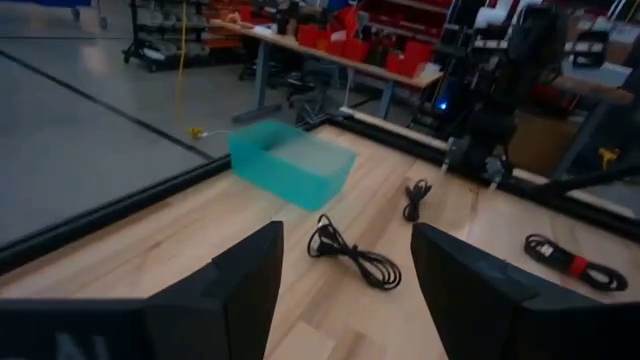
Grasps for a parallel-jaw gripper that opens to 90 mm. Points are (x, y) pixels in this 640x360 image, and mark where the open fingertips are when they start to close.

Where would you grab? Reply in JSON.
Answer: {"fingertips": [[401, 195], [425, 205]]}

